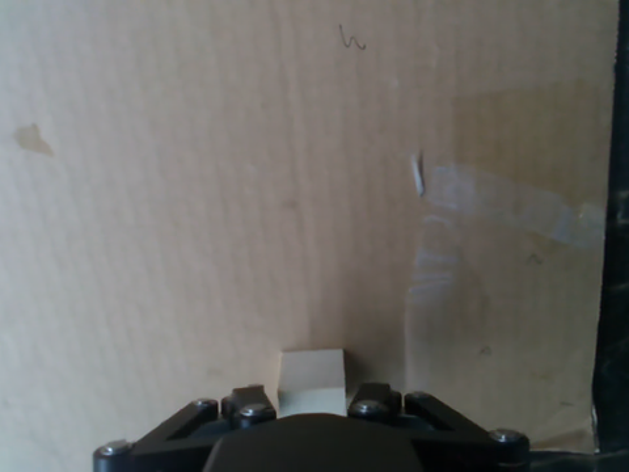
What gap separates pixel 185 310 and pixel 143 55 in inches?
4.49

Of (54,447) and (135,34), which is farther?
(54,447)

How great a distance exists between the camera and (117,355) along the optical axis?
11.32 inches

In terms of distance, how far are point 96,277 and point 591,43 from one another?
23.2 centimetres

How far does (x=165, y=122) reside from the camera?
0.804 ft

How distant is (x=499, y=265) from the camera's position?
26.7 cm

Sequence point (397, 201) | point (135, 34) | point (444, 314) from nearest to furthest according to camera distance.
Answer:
point (135, 34) → point (397, 201) → point (444, 314)

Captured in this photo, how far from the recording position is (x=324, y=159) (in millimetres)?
249

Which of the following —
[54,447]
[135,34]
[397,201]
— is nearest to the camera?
[135,34]

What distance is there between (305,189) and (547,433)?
178mm

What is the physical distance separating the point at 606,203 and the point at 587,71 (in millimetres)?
59

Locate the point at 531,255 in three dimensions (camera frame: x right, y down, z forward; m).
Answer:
(0.097, 0.009, 0.265)

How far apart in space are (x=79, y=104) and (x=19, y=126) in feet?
0.091

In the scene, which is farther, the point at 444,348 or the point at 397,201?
the point at 444,348

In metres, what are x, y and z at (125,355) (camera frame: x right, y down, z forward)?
(-0.091, 0.058, 0.287)

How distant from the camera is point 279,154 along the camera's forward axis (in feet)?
0.816

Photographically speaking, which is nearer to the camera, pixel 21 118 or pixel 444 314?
pixel 21 118

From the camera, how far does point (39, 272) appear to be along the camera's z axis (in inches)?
10.69

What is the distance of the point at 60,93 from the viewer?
0.792 feet

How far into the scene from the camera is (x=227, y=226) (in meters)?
0.261

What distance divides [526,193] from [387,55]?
8.4 cm

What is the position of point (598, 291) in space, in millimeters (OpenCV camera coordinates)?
(131, 26, 273)

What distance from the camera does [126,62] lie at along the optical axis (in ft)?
0.776
